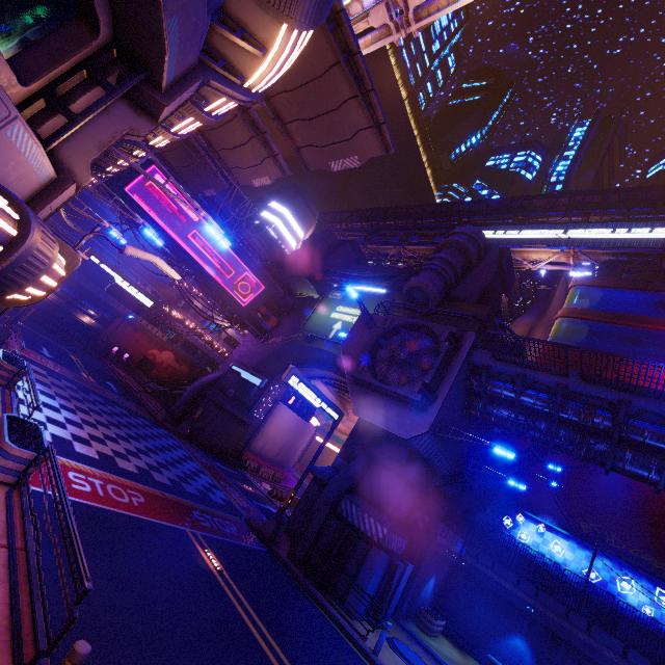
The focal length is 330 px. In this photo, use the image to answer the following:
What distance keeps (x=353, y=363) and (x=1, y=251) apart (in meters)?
17.0

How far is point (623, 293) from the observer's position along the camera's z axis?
3506 cm

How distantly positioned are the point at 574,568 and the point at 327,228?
65537 millimetres

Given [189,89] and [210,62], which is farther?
[210,62]

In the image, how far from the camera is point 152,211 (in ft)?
76.7

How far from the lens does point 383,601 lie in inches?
589

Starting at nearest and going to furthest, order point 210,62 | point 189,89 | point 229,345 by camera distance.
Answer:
point 189,89 → point 210,62 → point 229,345

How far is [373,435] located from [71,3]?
21176 millimetres

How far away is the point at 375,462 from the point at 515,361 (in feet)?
28.8

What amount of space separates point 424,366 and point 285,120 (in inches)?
449

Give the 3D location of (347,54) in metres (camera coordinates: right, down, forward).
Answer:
(0.36, -6.73, 8.05)

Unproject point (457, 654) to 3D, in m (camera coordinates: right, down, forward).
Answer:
(6.83, 17.53, 18.12)

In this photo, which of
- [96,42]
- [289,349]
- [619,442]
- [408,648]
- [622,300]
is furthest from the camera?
[622,300]

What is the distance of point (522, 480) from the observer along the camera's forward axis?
29.2 meters

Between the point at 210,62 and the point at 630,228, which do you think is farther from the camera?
the point at 630,228

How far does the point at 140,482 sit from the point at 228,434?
1742 cm

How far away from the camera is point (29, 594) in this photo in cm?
568

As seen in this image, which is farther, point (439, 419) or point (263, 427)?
point (263, 427)

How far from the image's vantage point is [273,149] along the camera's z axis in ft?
40.9

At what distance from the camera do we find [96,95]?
13.3 ft

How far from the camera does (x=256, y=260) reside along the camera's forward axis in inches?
1142

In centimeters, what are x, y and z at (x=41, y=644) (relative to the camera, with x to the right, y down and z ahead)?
(-441, 472, 503)

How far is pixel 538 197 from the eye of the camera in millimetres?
43781
